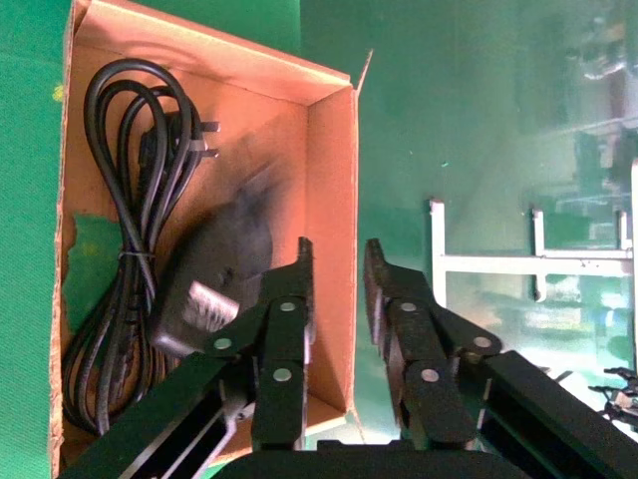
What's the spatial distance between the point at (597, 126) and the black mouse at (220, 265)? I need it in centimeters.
308.4
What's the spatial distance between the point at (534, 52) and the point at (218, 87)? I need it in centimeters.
240.0
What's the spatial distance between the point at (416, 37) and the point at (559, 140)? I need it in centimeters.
122.6
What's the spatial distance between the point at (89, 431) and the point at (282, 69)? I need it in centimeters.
24.1
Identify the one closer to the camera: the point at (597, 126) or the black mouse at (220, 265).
black mouse at (220, 265)
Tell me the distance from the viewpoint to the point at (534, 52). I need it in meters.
2.215
